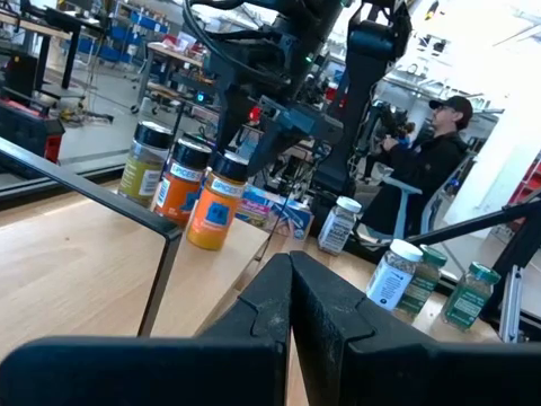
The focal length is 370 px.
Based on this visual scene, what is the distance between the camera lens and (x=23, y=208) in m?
0.441

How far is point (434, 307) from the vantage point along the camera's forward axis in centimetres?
66.1

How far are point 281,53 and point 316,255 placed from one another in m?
0.407

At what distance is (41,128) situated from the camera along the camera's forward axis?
6.400ft

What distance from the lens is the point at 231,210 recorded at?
1.385ft

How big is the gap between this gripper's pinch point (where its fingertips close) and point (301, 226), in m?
0.595

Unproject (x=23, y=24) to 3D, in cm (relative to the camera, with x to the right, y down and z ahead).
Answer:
(-177.6, -128.4, 251.4)

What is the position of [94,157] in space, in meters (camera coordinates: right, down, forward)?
(-1.322, -0.342, 2.663)

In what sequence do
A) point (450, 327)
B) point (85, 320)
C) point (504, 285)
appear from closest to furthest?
point (85, 320), point (450, 327), point (504, 285)

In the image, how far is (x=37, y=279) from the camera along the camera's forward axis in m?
0.276

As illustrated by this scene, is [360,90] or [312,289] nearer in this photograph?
[312,289]

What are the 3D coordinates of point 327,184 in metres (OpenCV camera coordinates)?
(0.110, -0.036, 0.723)

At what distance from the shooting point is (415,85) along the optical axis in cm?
411.7

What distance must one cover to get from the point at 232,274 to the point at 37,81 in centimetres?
330.1

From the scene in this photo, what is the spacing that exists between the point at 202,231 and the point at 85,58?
4.278 m

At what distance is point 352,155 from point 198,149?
358mm

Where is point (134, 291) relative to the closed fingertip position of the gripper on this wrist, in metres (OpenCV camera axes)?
(-0.123, 0.057, 0.201)

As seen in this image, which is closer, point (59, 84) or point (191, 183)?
point (191, 183)

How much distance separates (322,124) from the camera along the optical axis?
1.137ft

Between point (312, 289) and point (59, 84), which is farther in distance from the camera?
point (59, 84)

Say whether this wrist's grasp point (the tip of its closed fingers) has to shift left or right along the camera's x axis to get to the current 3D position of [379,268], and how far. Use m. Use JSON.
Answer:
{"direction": "right", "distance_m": 0.159}

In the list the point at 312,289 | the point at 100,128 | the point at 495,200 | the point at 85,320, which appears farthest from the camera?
the point at 495,200

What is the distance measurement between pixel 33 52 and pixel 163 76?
3.877 feet

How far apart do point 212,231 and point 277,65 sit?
196 millimetres

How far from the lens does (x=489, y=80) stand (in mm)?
4019

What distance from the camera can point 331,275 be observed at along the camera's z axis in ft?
0.288

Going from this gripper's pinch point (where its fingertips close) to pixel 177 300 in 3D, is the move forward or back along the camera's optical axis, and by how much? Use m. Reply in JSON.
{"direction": "forward", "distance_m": 0.214}
